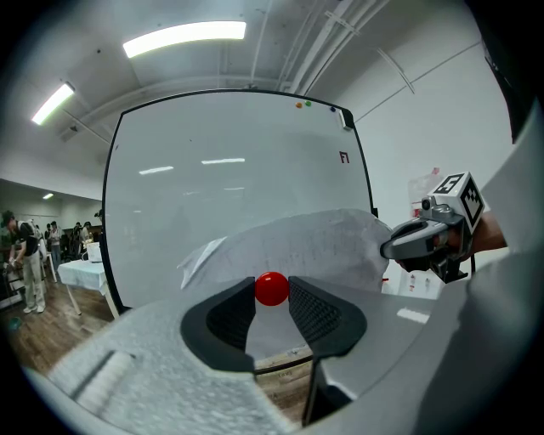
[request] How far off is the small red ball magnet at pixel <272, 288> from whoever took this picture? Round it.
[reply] The small red ball magnet at pixel <272, 288> sits about 4 in away.
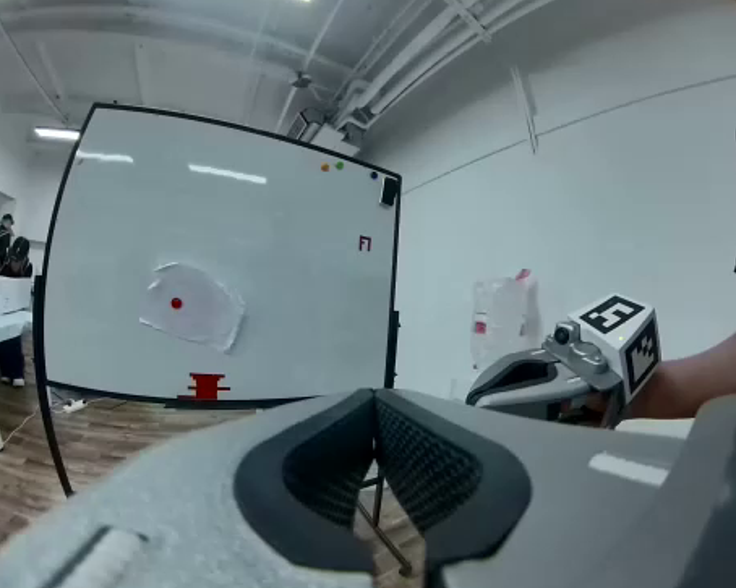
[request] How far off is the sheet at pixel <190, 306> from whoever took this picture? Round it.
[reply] The sheet at pixel <190, 306> sits about 26 in away.
